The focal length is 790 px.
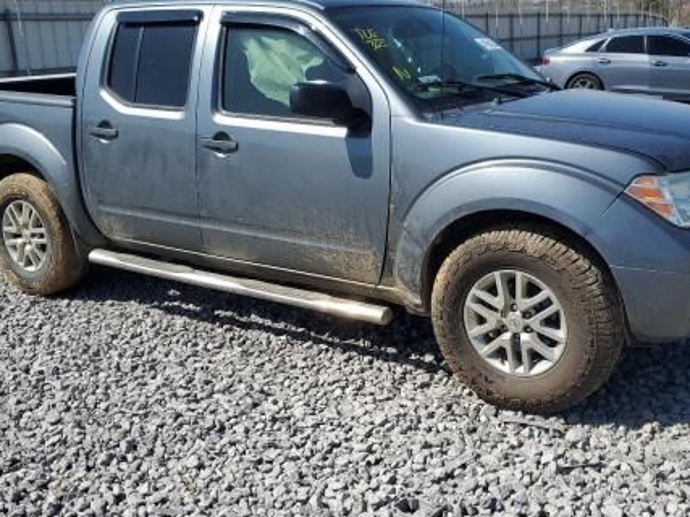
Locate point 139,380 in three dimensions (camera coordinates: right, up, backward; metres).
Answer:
(-1.07, -0.63, -4.21)

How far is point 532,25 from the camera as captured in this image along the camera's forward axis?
26.6 meters

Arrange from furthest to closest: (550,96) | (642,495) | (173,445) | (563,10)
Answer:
(563,10)
(550,96)
(173,445)
(642,495)

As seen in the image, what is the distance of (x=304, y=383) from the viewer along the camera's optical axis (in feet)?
13.3

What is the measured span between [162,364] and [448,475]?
1845mm

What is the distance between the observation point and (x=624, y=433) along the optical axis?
3.46 metres

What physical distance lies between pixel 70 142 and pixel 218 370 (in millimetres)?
1794

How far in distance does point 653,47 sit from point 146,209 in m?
12.7

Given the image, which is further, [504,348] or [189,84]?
[189,84]

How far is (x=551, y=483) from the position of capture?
10.3 feet

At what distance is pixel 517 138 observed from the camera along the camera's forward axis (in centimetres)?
342

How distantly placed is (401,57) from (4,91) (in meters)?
3.27

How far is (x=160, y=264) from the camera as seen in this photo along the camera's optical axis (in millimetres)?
4801

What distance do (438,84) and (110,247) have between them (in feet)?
8.01

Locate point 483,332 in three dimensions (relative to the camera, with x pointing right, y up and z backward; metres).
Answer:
(0.63, -0.33, -3.60)

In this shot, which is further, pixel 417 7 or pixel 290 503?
pixel 417 7

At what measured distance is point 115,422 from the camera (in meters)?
3.79

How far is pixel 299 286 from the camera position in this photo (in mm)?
4531

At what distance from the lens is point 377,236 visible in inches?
152

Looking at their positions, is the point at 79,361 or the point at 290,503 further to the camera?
the point at 79,361

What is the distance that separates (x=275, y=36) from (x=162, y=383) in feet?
6.27

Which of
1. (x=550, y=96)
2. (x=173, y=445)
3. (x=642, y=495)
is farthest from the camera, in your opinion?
(x=550, y=96)

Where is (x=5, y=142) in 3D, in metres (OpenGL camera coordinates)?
(-2.22, 0.76, -5.27)
